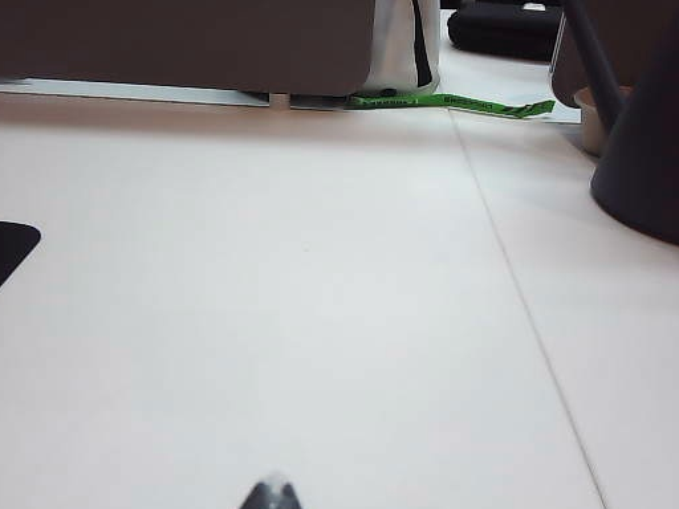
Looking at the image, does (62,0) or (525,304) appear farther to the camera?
(62,0)

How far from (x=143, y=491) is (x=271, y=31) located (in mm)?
514

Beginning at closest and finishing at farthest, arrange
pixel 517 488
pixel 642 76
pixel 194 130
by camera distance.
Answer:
pixel 517 488 → pixel 642 76 → pixel 194 130

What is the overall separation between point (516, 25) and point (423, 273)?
669mm

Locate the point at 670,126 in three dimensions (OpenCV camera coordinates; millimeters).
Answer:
(245, -95, 452)

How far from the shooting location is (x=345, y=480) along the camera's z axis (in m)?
0.268

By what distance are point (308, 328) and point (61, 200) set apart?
249 mm

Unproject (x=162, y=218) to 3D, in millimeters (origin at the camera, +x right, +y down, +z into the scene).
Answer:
(-136, -28, 461)

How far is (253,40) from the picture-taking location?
2.128 feet

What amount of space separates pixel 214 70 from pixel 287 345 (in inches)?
16.86

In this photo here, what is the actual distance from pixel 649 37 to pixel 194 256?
520mm

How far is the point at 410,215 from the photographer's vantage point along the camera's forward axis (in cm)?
48.6

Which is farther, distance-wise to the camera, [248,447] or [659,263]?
[659,263]

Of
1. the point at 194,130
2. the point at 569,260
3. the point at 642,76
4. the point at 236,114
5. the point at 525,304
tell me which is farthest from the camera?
the point at 236,114

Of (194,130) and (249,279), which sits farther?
(194,130)

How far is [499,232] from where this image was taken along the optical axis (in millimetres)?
469

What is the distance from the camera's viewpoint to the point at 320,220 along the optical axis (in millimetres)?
471

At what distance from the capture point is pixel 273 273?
40.4 cm

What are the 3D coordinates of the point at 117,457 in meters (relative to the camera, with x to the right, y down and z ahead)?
(-0.100, 0.092, 0.272)

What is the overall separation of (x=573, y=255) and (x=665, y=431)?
6.57 inches

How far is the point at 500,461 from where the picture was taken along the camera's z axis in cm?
28.2

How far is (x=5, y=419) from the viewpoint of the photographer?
287mm

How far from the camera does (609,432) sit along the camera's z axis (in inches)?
11.83
